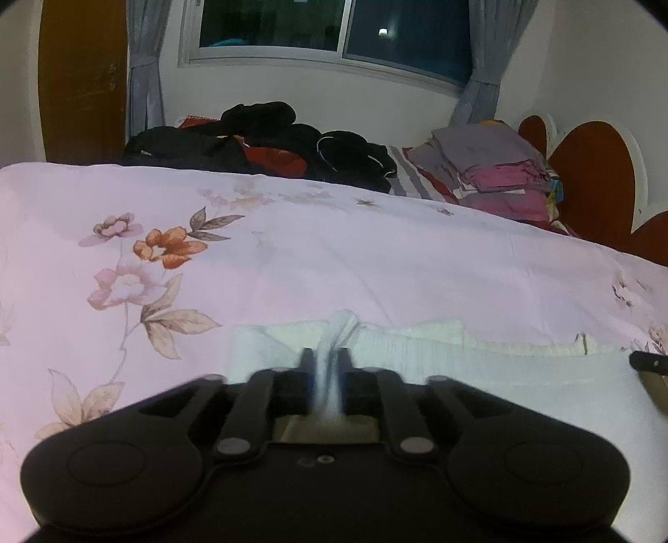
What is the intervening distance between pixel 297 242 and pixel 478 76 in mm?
1769

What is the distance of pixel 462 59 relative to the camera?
1.33m

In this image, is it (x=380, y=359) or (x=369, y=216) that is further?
(x=369, y=216)

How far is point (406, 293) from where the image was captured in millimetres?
223

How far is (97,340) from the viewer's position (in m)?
0.15

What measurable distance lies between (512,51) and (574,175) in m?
0.84

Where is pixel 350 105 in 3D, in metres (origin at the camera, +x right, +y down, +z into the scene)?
(0.130, -0.982, 1.509)

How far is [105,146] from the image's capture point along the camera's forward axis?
4.847 feet

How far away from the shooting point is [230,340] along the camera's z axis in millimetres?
169

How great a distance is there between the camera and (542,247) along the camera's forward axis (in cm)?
33.0

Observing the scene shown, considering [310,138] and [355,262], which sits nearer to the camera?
[355,262]

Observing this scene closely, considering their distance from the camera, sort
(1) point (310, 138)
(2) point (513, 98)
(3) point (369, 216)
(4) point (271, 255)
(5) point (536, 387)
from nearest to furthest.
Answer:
(5) point (536, 387)
(4) point (271, 255)
(3) point (369, 216)
(1) point (310, 138)
(2) point (513, 98)

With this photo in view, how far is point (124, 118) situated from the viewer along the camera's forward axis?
1.39 meters

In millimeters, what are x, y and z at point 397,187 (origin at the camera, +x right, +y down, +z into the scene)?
(267, -361, 1115)

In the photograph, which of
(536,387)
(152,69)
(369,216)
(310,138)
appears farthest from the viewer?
(152,69)

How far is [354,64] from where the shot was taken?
54.46 inches

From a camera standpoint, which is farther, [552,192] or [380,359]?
[552,192]

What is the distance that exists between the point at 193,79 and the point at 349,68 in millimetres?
869

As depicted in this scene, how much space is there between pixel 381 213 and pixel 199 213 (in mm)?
178

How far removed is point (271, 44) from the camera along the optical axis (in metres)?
1.32

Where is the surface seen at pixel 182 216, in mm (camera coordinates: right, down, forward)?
(-127, -59, 250)

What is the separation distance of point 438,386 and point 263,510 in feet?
0.23

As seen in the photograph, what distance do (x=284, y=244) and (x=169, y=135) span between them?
2.839 ft
